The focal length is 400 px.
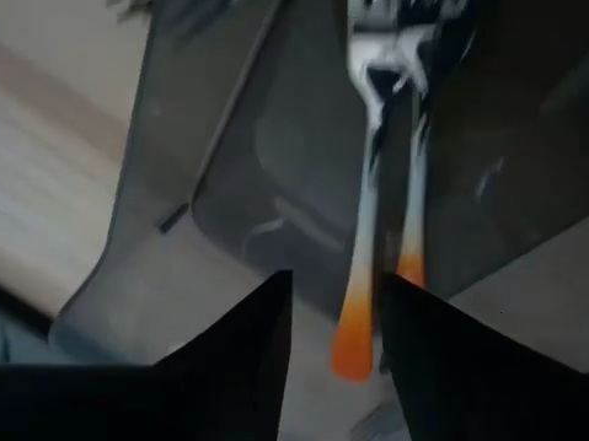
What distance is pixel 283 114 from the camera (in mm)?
146

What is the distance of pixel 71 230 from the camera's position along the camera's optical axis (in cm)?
25.9

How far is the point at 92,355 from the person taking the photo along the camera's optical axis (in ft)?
1.273

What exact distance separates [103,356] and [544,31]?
1.366ft

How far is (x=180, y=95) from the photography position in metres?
0.159

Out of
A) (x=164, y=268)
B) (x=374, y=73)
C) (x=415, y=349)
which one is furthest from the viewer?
(x=164, y=268)

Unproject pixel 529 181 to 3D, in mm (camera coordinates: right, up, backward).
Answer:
(77, 13, -127)

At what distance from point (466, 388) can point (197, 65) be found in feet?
0.445

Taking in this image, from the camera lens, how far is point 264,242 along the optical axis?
19.2 cm

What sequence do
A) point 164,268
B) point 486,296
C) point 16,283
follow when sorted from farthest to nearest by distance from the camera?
point 16,283, point 164,268, point 486,296

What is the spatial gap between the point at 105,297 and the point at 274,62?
0.801ft

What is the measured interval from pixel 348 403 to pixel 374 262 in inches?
6.04

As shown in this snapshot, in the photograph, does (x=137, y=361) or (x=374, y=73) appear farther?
(x=137, y=361)

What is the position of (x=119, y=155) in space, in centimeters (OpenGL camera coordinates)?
(-8.5, 3.2, -19.5)

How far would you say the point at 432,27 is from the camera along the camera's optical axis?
0.345 feet

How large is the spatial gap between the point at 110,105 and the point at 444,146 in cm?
14.2

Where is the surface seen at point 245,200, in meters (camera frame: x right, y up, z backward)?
(-0.022, 0.009, -0.181)

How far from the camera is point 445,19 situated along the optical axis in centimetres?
10.4

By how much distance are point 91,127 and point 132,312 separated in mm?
163

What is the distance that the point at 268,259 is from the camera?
199mm

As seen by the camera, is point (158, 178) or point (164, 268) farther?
point (164, 268)

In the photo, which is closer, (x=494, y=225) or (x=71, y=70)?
(x=494, y=225)

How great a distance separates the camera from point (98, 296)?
0.307 metres
